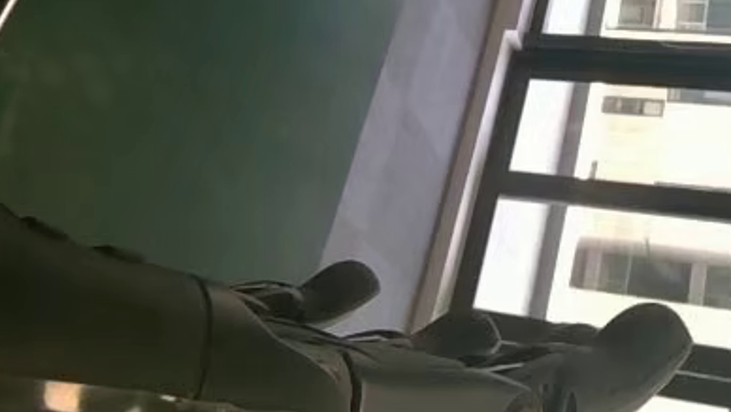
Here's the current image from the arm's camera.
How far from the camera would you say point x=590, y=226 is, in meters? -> 2.89 m
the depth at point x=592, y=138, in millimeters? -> 3027 mm
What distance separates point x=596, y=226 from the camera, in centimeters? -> 288 cm
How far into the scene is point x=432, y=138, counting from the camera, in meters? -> 2.59 m
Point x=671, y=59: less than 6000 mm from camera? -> yes
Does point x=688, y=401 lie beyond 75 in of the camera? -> yes
